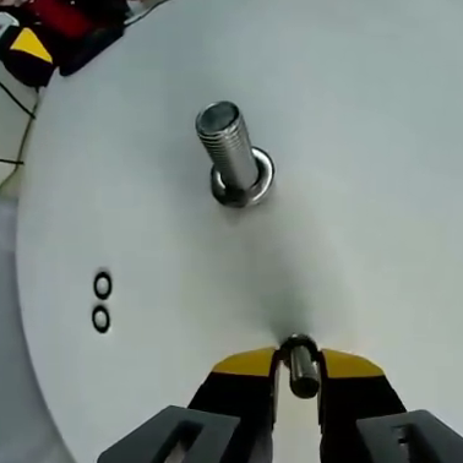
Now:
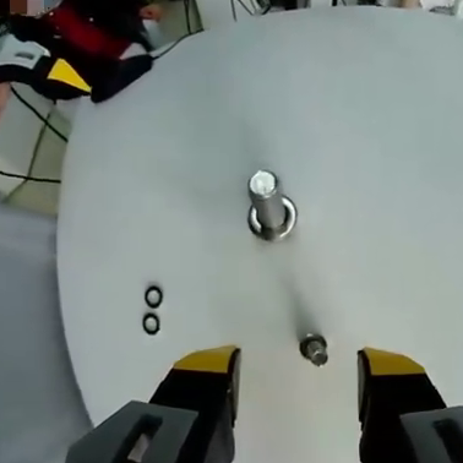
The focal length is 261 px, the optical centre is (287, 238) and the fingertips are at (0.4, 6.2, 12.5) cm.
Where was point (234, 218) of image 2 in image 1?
[200, 186]
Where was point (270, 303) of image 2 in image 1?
[239, 288]
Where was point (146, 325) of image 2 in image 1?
[96, 320]
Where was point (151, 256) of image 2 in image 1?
[108, 238]
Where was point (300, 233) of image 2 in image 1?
[279, 195]
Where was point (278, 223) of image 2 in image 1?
[249, 182]
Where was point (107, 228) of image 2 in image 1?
[62, 207]
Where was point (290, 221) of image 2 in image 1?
[266, 179]
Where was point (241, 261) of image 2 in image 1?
[206, 238]
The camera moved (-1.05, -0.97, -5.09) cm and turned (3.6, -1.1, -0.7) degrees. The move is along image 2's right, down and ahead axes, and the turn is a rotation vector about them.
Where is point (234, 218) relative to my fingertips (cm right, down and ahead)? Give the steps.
In image 1: (200, 186)
Lens distortion: too large to triangulate
Depth ≈ 21.2 cm
Right of the camera = (x − centre x) × depth / focal length = (234 − 287) × 21.2 / 261 = -4.3 cm
Down from the camera = (y − centre y) × depth / focal length = (218 − 238) × 21.2 / 261 = -1.6 cm
From the fingertips = (right, down, depth) − fingertips = (-4.3, -1.6, 21.2) − (0.4, 6.2, 12.5) = (-4.7, -7.8, 8.7) cm
Between the fingers? no
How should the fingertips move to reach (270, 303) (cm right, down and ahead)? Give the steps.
In image 1: (239, 288)
Lens distortion: small
Without the rotation = (239, 288) rotated by (-3.6, 1.1, 0.7) degrees = (243, 304)
Shift in x = 243 − 270 = -27 px
Pixels from centre = 243 − 287 = -44 px
Depth = (focal length × move right − pixels from centre × move ahead) / shift = (261 × (-1.05) − (-44) × (-5.09)) / (-27) = (-274.05 − 223.96) / (-27) = -498.01 / (-27) = 18.4 cm
Right of the camera = (x − centre x) × depth / focal length = (270 − 287) × 18.4 / 261 = -1.2 cm
Down from the camera = (y − centre y) × depth / focal length = (303 − 238) × 18.4 / 261 = 4.6 cm
From the fingertips = (right, down, depth) − fingertips = (-1.2, 4.6, 18.4) − (0.4, 6.2, 12.5) = (-1.6, -1.6, 5.9) cm
Between the fingers? no
